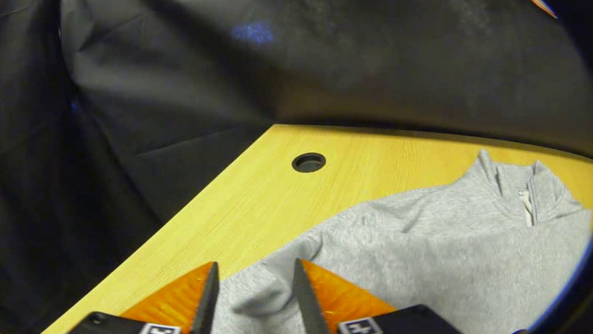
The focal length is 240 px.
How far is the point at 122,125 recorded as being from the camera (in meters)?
0.414

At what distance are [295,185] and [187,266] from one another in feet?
0.618

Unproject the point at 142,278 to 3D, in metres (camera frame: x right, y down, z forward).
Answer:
(-0.174, 0.153, 0.206)

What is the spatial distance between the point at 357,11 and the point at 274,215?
343mm

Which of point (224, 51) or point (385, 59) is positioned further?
point (224, 51)

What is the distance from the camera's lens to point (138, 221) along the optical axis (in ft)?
1.688

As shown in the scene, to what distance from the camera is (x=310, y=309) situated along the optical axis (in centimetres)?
9.8

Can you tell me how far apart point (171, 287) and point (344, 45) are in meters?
0.377

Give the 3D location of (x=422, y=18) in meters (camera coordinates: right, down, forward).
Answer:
(0.198, -0.239, 0.244)

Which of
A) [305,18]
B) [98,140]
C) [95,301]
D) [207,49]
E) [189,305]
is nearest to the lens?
[189,305]

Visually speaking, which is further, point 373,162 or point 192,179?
point 192,179

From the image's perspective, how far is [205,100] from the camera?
414mm

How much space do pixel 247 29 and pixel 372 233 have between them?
14.69 inches

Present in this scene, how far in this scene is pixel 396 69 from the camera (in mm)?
315

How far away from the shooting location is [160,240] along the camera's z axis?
26.2 cm

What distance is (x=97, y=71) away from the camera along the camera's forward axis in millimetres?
352

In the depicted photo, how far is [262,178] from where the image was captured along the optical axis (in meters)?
0.354

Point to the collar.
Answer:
[523, 183]
